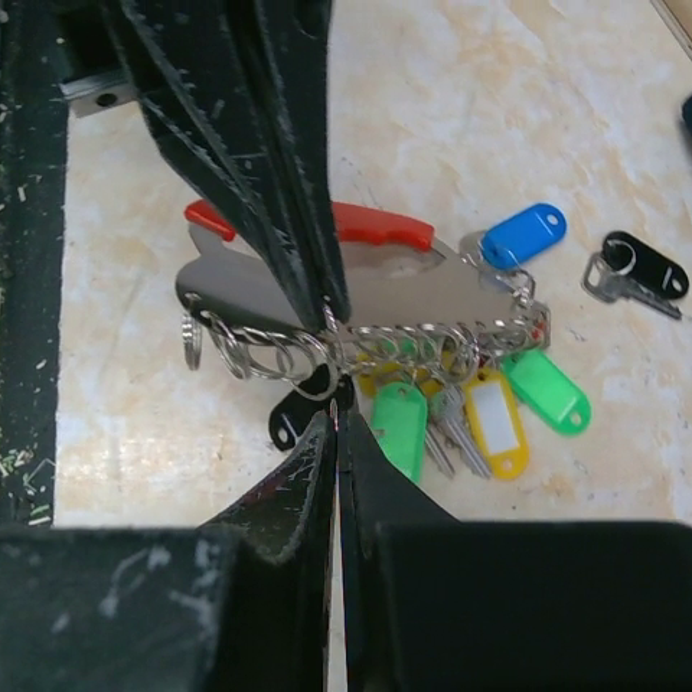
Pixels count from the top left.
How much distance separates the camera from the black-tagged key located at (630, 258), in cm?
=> approximately 27.2 cm
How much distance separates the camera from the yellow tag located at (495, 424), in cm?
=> approximately 24.6 cm
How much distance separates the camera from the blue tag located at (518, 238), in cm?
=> approximately 26.4 cm
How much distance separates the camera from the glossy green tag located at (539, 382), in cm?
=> approximately 25.2 cm
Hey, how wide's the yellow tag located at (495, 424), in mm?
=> approximately 22 mm
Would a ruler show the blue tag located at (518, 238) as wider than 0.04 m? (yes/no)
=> no
